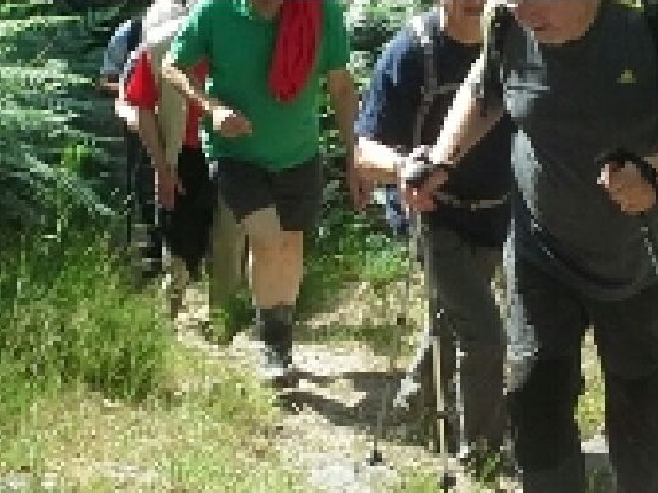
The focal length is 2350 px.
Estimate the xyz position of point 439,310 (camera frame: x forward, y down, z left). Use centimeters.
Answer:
(660, 18, -31)

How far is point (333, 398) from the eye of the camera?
8087mm

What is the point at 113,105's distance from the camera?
37.6ft

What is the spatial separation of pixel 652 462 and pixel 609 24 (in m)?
1.12

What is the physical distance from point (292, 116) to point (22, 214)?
2.13m

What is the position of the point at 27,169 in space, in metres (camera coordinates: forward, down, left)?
(9.63, -0.31, 1.23)

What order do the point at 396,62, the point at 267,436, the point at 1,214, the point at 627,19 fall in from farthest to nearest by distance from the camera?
1. the point at 1,214
2. the point at 267,436
3. the point at 396,62
4. the point at 627,19

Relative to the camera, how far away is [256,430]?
294 inches

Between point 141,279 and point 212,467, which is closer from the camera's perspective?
point 212,467

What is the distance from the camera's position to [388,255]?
32.1 feet

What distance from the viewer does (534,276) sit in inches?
205

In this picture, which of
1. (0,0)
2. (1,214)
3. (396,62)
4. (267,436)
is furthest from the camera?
(0,0)

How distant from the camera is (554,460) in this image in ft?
17.5

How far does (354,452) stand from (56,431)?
0.95 metres

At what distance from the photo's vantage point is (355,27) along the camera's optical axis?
428 inches

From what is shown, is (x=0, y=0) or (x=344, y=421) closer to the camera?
(x=344, y=421)

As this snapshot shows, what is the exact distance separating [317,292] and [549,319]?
461 cm

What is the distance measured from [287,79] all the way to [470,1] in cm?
156

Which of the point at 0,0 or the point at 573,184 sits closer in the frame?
the point at 573,184

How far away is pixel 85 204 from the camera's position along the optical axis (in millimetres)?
9769

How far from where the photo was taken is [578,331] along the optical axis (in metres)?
5.27

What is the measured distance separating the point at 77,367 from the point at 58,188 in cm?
201

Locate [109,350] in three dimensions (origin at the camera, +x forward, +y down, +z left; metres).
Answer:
(7.80, 0.34, 0.73)
